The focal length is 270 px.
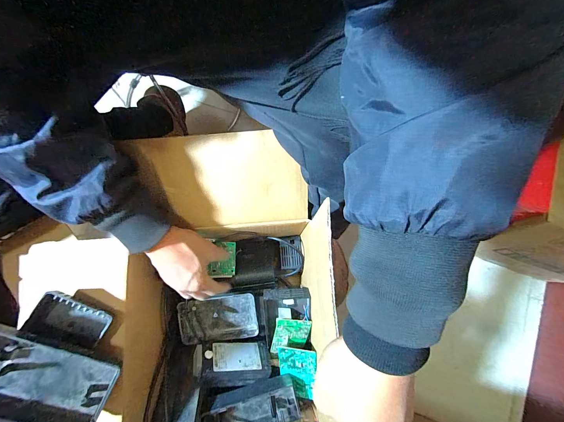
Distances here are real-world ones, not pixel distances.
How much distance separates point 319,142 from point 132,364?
1.347ft

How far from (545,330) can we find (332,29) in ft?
2.756

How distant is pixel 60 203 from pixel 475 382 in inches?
35.41

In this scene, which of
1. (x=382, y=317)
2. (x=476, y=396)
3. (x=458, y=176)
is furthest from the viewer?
(x=476, y=396)

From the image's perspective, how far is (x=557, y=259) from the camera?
522 mm

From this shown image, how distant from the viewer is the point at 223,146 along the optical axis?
36.7 cm

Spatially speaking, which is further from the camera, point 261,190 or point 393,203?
point 261,190

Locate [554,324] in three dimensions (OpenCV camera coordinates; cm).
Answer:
(62.9, 26.2, 64.0)

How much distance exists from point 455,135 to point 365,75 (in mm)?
65

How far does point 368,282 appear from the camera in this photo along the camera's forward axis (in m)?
0.187

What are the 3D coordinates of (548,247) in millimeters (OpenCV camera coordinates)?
(477, 66, 498)

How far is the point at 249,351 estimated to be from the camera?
49.7cm

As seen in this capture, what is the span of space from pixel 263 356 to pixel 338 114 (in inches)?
18.08

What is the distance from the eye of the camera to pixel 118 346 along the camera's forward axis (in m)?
0.367

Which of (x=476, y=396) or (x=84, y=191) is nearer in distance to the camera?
(x=84, y=191)

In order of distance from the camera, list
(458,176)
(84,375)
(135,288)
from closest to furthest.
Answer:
(458,176) → (84,375) → (135,288)

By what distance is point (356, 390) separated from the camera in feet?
0.631

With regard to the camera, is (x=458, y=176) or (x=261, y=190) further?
(x=261, y=190)

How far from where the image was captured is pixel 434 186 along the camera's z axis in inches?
5.72

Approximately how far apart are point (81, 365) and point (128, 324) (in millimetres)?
71

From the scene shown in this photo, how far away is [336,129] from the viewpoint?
0.741 ft

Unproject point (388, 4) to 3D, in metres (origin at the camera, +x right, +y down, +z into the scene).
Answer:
(0.065, -0.129, 0.170)

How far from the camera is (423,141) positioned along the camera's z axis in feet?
0.487
